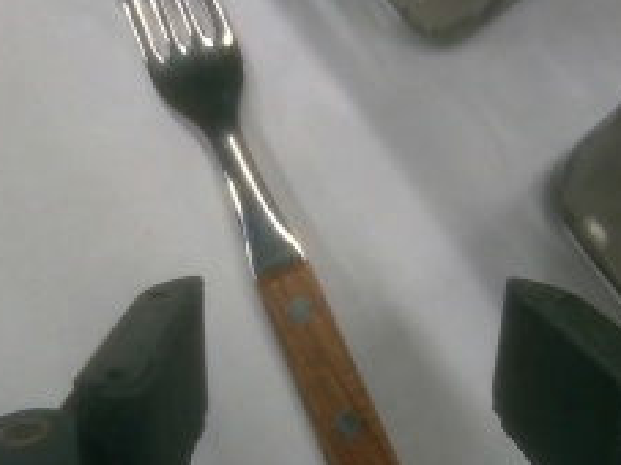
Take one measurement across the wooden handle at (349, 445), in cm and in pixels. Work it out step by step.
Real span ≈ 1.5 cm
Edges: (325, 456), (383, 430)
Apparent span = √((383 − 325)² + (456 − 430)²) = 64 px
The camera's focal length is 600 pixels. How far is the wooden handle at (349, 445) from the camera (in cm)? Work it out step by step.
Depth = focal length × real span ÷ apparent span = 600 × 1.5 ÷ 64 = 14.1 cm
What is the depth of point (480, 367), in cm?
14.1
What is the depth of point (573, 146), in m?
0.14
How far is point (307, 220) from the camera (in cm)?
14.8
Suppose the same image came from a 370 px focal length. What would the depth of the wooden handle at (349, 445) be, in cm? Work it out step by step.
Depth = focal length × real span ÷ apparent span = 370 × 1.5 ÷ 64 = 8.7 cm
